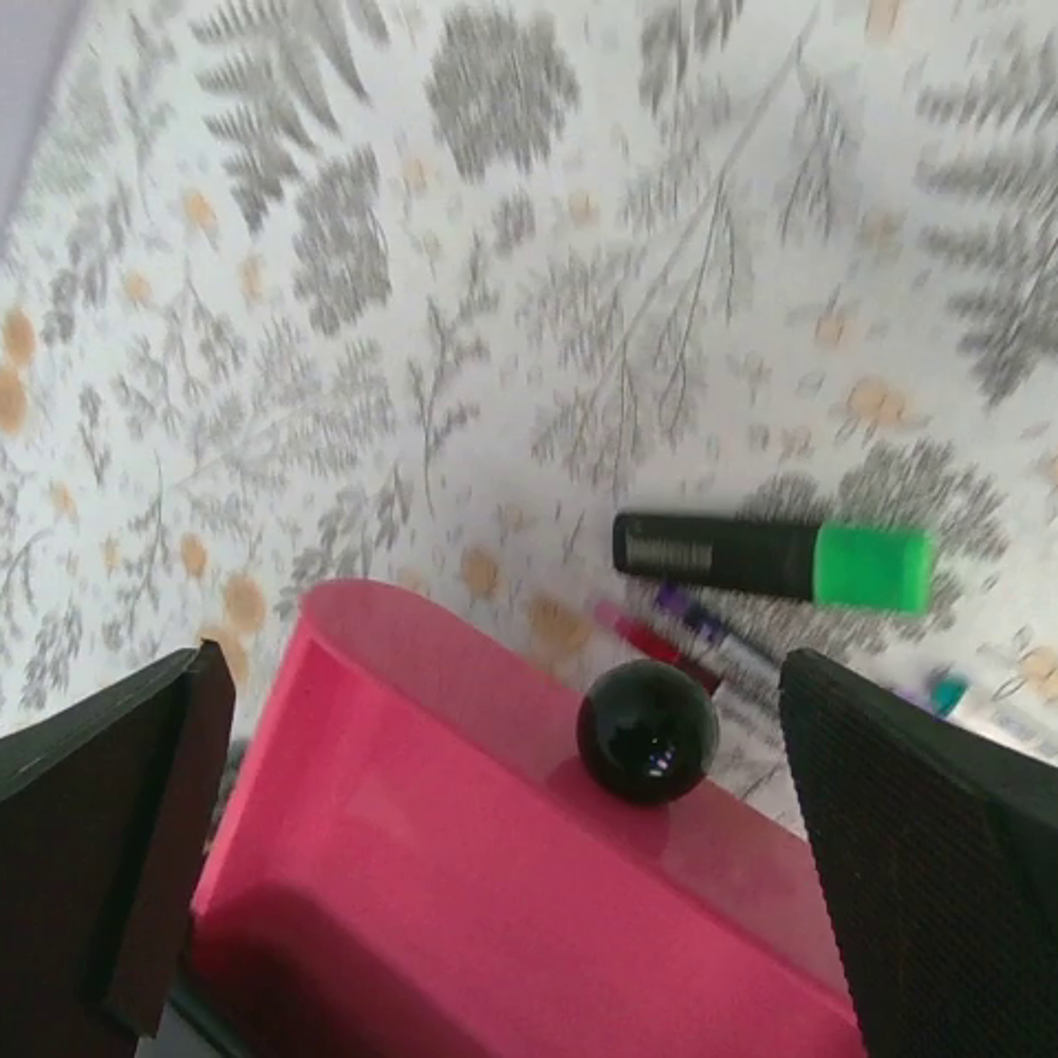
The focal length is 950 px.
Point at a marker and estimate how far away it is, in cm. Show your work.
Location: (829, 563)
Edges: (614, 539), (931, 574)
Span in pixels = sqrt((931 - 614)^2 + (574 - 539)^2) = 319 px
True span: about 10.5 cm
Distance = focal length * true span / span in pixels = 950 * 10.5 / 319 = 31.3 cm
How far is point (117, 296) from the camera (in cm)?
46.3
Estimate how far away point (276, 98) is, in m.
0.385
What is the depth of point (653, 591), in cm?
34.8
